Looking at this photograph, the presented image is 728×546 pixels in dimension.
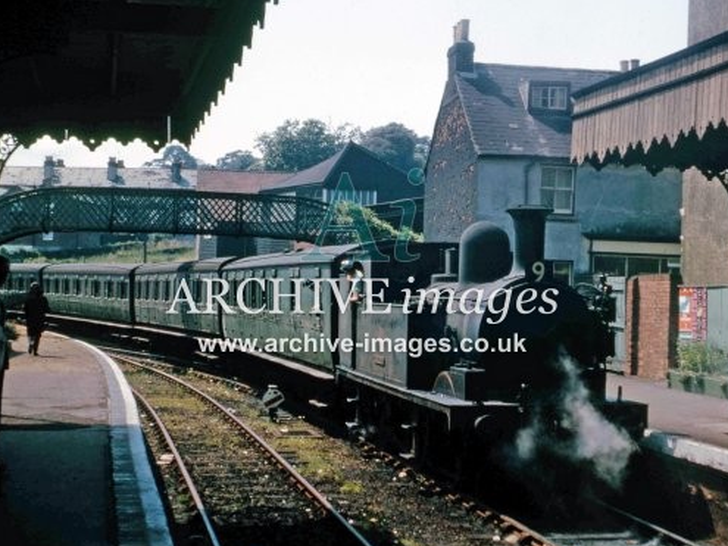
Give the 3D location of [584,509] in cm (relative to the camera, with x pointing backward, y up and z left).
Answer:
(-936, -234, -218)

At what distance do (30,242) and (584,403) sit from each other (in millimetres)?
67978

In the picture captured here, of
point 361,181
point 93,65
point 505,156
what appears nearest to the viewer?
point 93,65

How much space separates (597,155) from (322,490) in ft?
16.9

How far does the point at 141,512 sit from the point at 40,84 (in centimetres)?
363

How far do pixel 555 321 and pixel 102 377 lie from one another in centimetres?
957

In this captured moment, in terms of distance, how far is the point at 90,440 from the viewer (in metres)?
9.63

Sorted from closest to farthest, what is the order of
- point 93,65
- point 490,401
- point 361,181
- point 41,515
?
point 41,515
point 93,65
point 490,401
point 361,181

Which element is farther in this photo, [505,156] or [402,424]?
[505,156]

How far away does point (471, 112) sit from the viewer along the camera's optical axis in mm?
29822

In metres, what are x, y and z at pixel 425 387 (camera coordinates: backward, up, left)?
(-10.12, -1.23, -0.66)

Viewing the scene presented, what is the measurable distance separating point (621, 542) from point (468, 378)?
198 cm

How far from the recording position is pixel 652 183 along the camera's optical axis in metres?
29.5

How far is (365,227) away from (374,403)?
22.6 metres

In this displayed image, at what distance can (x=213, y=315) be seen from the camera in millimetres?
21382

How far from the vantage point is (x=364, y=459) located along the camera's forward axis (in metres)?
11.4

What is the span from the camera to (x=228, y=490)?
9824 mm

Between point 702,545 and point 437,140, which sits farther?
point 437,140

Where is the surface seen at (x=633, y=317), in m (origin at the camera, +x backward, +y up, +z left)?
(-18.87, -0.88, -5.37)

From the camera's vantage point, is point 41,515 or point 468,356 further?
point 468,356

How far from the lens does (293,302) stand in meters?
15.3

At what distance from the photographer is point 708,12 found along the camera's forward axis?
21273mm

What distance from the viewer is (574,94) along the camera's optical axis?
1141 cm
